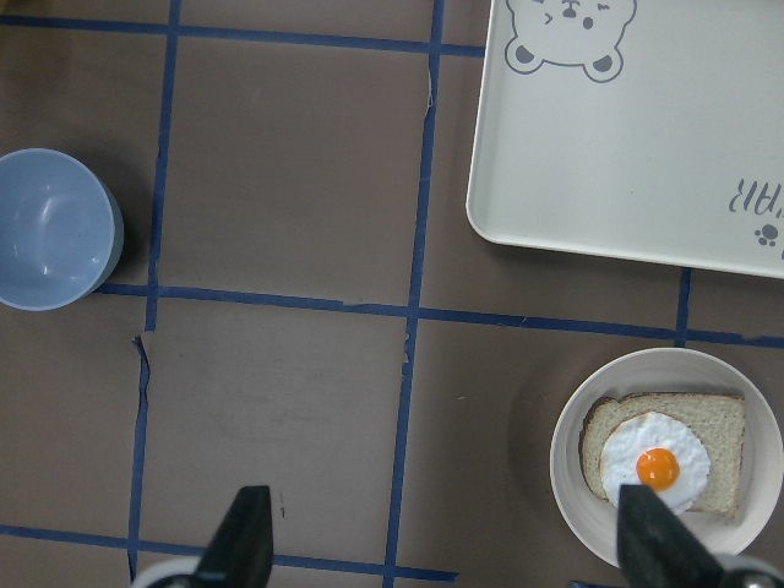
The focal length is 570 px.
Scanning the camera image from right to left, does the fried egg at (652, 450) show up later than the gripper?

no

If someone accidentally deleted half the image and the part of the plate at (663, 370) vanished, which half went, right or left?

right

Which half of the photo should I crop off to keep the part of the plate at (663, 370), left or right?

left

